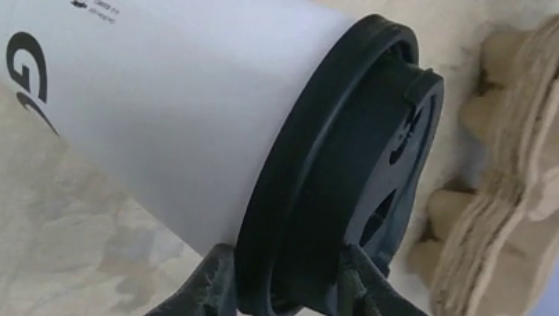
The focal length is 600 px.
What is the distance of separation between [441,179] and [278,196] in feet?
1.012

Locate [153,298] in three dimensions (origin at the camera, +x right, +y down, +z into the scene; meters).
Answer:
(-0.063, 0.071, 0.300)

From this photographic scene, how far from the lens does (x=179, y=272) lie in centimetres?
30.5

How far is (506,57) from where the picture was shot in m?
0.365

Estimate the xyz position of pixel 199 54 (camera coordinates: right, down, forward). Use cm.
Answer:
(-1.9, -2.4, 14.4)

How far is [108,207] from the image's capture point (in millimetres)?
266

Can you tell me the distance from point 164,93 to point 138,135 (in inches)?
0.53

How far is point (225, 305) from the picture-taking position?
0.110m

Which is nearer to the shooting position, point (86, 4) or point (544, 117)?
point (86, 4)

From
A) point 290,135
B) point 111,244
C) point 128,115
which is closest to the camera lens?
point 290,135

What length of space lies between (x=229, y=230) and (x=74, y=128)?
0.058 meters

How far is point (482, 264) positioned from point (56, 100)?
276 mm

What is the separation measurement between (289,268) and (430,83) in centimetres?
5.3

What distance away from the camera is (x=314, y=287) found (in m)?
0.135

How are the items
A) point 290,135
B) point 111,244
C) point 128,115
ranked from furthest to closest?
point 111,244 > point 128,115 > point 290,135

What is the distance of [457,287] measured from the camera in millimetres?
368

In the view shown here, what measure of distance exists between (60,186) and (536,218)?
28.4 cm

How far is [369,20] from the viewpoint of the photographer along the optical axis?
143mm

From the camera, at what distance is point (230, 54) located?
14.2 cm

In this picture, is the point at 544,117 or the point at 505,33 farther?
the point at 505,33

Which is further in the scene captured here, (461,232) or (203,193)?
(461,232)

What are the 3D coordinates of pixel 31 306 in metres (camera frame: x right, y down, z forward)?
(-0.108, 0.065, 0.260)

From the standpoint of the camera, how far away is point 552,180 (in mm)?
369
